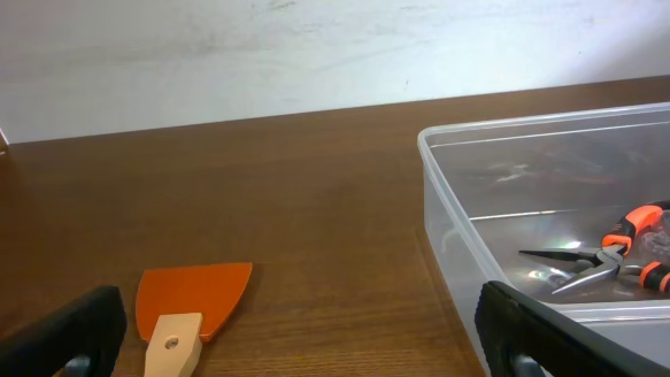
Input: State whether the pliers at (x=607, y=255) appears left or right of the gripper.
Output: right
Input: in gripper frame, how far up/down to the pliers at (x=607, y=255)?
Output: 111 mm down
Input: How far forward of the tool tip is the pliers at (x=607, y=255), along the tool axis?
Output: about 156 mm
